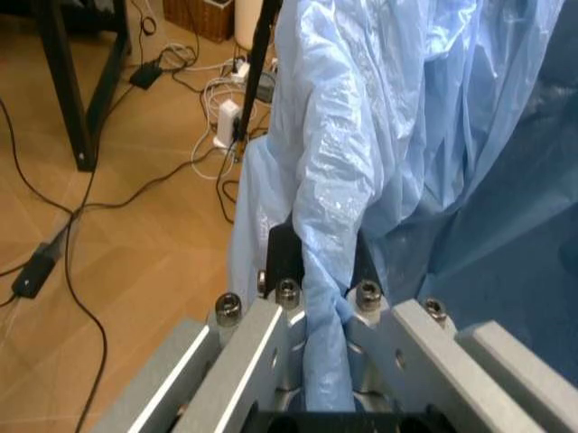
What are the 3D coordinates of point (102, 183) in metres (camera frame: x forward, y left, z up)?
(1.055, 0.677, 0.097)

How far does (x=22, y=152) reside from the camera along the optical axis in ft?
3.432

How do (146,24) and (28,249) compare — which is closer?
(28,249)

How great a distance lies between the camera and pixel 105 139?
1169 mm

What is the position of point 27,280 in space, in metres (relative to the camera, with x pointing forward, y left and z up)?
(0.799, 0.723, -0.129)

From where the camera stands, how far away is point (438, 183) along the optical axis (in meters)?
0.181

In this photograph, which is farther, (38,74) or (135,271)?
(38,74)

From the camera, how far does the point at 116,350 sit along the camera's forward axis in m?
0.783

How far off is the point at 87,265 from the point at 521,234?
1.043m

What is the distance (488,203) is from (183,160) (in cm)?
118.3

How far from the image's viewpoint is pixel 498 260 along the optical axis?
18.6cm

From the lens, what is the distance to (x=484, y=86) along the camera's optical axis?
0.515 feet

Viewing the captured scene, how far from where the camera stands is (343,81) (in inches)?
4.57

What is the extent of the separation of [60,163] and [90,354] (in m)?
0.606

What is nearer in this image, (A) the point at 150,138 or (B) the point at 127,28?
(A) the point at 150,138

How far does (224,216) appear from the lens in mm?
1106

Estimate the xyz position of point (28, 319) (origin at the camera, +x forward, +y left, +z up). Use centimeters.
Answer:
(77.0, 69.4, -20.2)

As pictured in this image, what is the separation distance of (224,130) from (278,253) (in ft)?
3.959

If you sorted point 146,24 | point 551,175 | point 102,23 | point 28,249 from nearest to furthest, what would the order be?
point 551,175, point 28,249, point 102,23, point 146,24

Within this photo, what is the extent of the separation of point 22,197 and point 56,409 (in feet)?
1.907

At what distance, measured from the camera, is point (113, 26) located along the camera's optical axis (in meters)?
1.449

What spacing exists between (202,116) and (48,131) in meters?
0.603

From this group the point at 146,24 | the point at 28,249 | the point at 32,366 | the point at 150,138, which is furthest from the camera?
the point at 146,24
